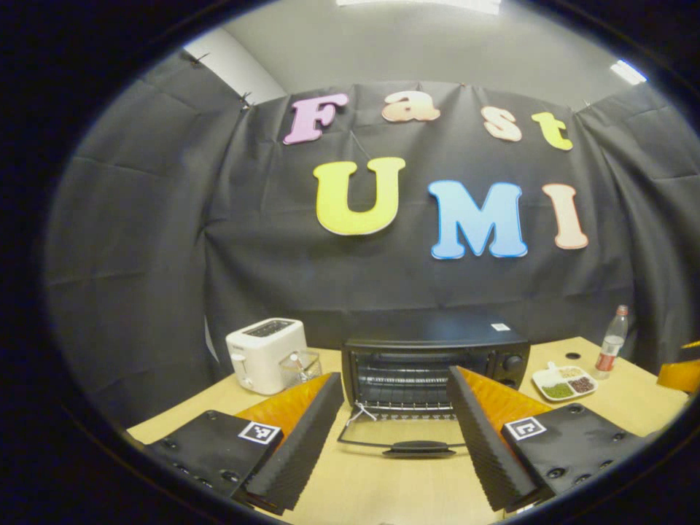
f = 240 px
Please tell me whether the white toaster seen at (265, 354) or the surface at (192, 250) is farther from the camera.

The surface at (192, 250)

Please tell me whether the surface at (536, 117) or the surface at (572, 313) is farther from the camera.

The surface at (536, 117)

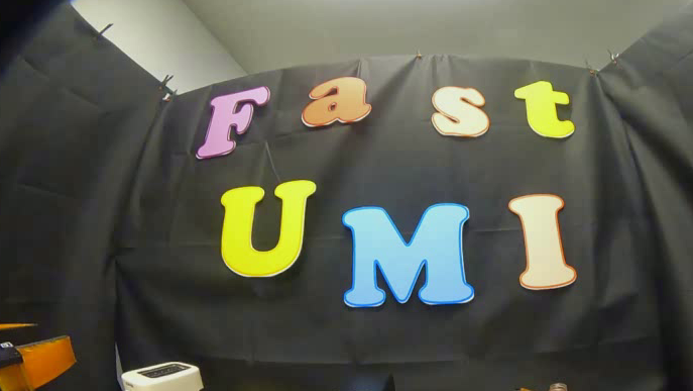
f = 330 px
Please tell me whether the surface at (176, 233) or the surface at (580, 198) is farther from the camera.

The surface at (176, 233)

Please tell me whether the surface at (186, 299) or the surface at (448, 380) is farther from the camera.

The surface at (186, 299)

